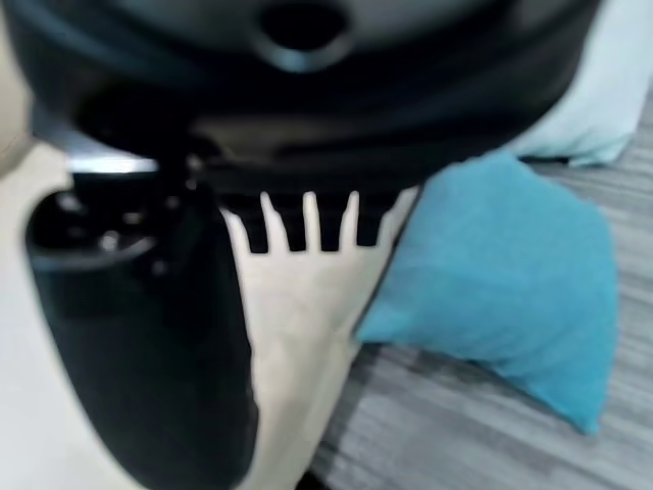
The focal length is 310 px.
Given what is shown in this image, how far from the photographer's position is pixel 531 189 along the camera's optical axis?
49.4 centimetres

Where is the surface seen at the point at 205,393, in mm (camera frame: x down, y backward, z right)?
(37, -83, -33)

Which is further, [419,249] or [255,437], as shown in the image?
[419,249]

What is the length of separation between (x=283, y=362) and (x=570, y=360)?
416mm

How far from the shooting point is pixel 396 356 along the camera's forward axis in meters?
0.59

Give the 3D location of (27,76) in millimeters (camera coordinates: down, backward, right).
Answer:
(-28, -46, -46)

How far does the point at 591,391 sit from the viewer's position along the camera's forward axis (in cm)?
44.0

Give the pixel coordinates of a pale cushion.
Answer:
(602,111)

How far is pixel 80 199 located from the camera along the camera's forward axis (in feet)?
0.20

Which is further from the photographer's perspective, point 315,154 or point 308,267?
point 308,267

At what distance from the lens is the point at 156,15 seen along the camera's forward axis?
0.04 meters

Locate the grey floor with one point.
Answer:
(429, 439)

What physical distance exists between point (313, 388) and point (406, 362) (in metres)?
0.29

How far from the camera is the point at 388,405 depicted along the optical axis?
0.55 metres

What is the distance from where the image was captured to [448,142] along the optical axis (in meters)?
0.06

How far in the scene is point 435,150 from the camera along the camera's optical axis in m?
0.06

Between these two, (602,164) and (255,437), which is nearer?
(255,437)

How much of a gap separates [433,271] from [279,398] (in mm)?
262
